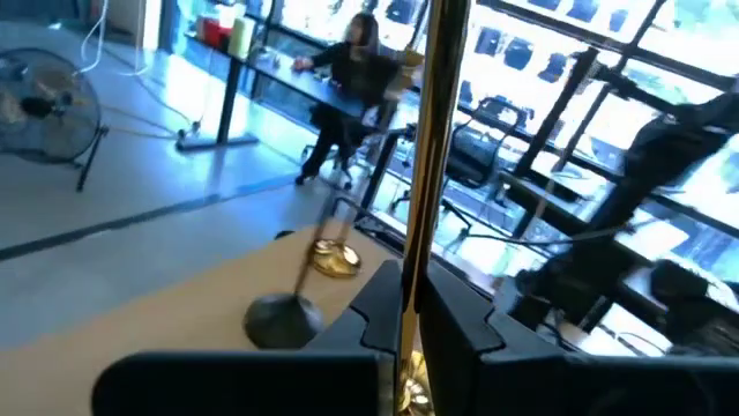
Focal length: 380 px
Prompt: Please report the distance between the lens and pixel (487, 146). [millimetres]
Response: about 3040 millimetres

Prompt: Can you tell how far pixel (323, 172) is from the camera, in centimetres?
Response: about 321.3 centimetres

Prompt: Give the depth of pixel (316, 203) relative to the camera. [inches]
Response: about 108.7 inches

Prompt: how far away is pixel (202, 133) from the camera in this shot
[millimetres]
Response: about 2961 millimetres

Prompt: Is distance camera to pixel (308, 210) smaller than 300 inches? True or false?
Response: true

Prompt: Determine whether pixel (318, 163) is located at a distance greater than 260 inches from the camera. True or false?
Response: false

